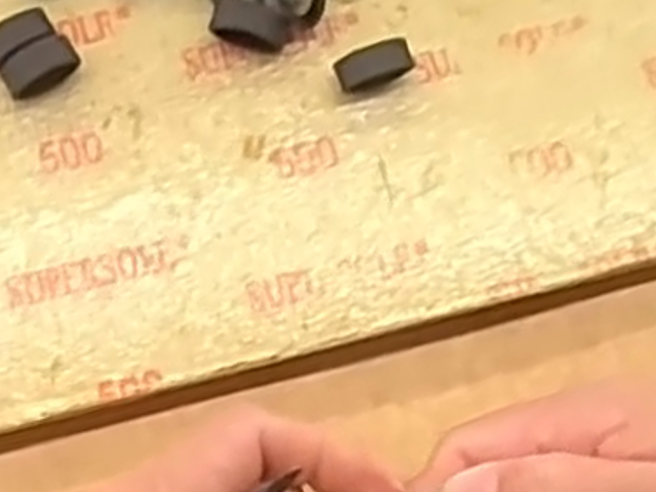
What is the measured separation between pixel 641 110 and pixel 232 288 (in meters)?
0.130

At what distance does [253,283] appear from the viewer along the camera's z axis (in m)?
0.337

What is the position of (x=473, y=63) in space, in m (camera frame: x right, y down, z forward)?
(0.041, -0.053, 0.364)

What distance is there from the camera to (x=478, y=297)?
1.128 ft

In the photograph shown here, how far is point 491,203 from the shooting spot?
353 mm

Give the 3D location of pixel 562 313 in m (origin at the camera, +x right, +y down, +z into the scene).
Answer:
(0.068, 0.020, 0.362)

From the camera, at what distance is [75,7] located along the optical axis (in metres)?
0.351

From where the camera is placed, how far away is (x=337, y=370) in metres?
0.352

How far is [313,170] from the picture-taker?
0.348 metres

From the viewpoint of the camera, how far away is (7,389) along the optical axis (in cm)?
32.1

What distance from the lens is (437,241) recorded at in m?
0.347

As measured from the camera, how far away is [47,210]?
1.095 ft

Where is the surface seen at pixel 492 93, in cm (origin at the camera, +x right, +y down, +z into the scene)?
(4.7, -4.4, 36.2)
